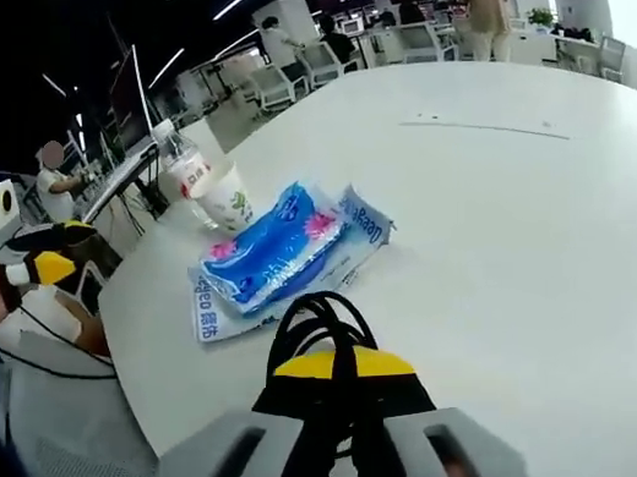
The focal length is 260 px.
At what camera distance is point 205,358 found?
0.691 ft

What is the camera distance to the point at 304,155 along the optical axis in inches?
17.11

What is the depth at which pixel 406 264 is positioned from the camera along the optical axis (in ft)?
0.68

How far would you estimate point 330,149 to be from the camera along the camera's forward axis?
1.366 ft

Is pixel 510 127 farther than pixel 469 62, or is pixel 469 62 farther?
pixel 469 62

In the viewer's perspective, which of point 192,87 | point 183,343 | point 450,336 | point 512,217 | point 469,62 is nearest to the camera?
point 450,336

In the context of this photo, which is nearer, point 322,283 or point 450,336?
point 450,336

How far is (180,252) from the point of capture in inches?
14.39

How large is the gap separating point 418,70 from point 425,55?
6.144ft

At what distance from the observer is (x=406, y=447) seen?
42 millimetres

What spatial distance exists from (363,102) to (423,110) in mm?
192

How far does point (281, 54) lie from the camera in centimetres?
277.5

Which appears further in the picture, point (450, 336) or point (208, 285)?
point (208, 285)

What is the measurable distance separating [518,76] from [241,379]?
853 mm

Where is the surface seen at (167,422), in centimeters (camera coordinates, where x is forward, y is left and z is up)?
(16.8, 14.8, -17.5)

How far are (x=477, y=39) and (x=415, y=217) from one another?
2.50m

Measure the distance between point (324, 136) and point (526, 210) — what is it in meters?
0.38

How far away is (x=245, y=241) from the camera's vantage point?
0.25 m

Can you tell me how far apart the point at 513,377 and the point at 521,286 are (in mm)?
71

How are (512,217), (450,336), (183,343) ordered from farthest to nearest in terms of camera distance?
(183,343)
(512,217)
(450,336)

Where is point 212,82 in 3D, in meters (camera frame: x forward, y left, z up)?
(4.416, 2.295, 3.245)

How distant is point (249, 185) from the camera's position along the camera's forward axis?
0.43 meters

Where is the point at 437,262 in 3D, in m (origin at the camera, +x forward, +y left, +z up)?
(0.196, -0.097, -0.020)
